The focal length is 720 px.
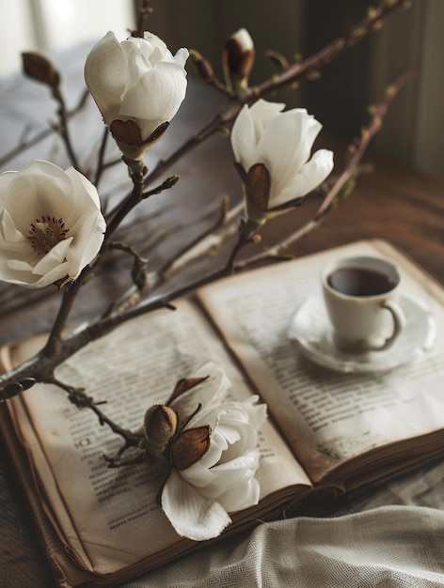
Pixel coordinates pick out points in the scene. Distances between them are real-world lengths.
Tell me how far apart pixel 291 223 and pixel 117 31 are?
185 centimetres

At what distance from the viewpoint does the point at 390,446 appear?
691 millimetres

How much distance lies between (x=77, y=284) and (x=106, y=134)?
243 mm

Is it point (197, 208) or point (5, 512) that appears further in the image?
point (197, 208)

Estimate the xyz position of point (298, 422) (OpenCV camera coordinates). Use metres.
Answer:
(0.08, 0.13, 0.73)

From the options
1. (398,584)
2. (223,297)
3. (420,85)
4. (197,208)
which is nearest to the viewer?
(398,584)

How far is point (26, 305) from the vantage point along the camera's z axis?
952mm

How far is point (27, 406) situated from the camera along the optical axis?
756 mm

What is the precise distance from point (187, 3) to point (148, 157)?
3.27 ft

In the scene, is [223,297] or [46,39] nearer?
[223,297]

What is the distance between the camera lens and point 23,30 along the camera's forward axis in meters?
2.63

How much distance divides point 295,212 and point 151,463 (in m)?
0.54

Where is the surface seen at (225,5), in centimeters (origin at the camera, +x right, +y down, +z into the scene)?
(1, -81, 201)

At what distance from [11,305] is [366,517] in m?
0.54

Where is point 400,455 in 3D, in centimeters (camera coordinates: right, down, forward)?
(17, 16, 70)

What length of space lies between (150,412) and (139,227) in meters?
0.55

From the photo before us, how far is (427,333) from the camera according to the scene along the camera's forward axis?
0.81 m

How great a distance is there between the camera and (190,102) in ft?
4.67

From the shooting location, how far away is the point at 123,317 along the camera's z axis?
66 cm

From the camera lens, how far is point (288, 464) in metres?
0.68

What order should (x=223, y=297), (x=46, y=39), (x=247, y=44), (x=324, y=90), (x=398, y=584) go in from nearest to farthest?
(x=398, y=584) < (x=247, y=44) < (x=223, y=297) < (x=324, y=90) < (x=46, y=39)

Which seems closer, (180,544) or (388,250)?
(180,544)

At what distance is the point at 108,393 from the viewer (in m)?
0.78
